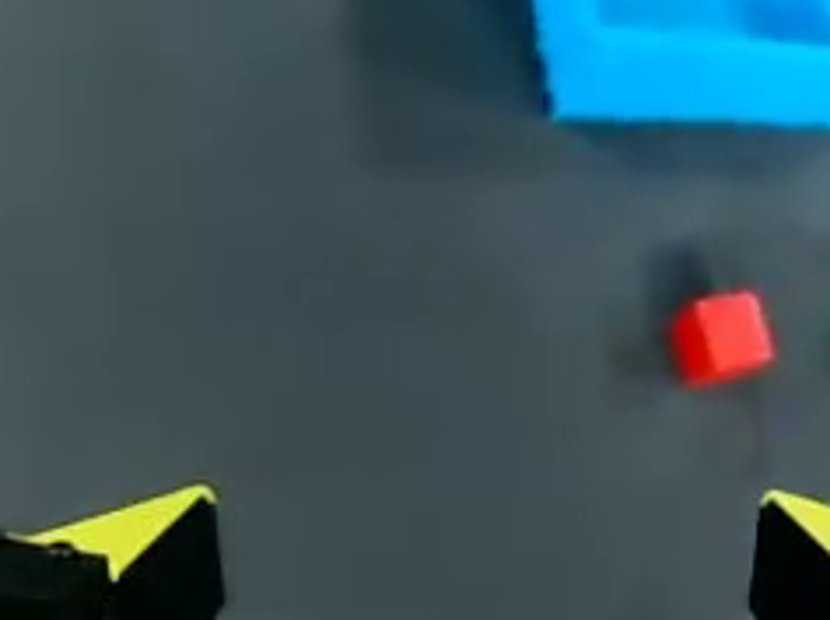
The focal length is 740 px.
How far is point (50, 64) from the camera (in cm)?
30.3
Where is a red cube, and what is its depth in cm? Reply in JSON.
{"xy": [726, 338], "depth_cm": 29.5}
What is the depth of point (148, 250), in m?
0.28
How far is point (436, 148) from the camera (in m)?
0.33
